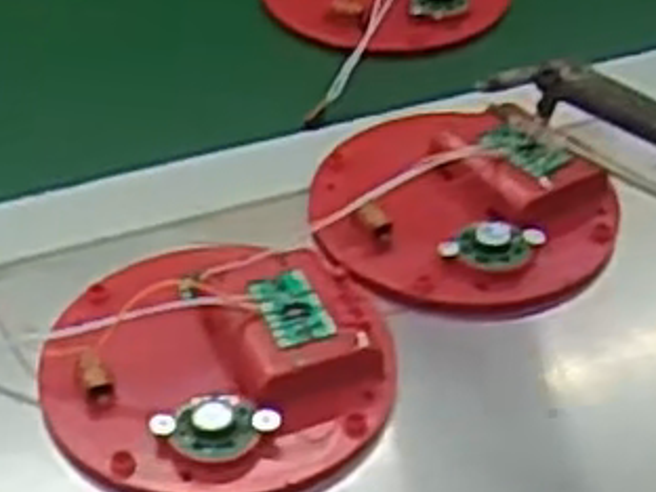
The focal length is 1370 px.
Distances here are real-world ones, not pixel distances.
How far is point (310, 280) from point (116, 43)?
0.235 meters

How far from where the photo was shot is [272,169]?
584 millimetres

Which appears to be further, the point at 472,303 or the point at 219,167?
the point at 219,167

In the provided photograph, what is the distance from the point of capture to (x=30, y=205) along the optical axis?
0.563m

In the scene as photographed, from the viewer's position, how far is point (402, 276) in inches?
20.59

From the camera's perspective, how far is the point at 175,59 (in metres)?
0.673

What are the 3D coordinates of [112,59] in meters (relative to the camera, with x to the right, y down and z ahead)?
(-0.104, -0.090, 0.669)

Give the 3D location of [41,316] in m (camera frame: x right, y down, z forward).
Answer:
(-0.107, 0.026, 0.515)

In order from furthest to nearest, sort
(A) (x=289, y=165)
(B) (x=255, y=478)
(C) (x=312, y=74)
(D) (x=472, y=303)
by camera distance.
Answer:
(C) (x=312, y=74), (A) (x=289, y=165), (D) (x=472, y=303), (B) (x=255, y=478)

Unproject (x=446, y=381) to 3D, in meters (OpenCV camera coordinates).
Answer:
(0.042, 0.048, 0.482)

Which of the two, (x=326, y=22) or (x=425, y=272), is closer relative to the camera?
(x=425, y=272)

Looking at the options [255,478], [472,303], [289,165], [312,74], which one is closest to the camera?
[255,478]

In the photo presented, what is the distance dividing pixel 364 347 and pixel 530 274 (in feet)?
0.285

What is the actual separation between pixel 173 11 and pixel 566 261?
266 millimetres

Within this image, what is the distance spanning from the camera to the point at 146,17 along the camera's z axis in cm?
69.1

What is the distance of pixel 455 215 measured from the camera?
54.3 centimetres

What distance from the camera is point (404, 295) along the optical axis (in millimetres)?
516

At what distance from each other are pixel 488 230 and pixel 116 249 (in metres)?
0.146

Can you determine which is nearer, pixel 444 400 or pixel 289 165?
pixel 444 400

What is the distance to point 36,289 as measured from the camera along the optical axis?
1.724ft

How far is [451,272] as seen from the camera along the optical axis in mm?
524

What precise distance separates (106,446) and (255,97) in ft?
0.819

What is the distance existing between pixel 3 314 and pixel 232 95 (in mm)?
188
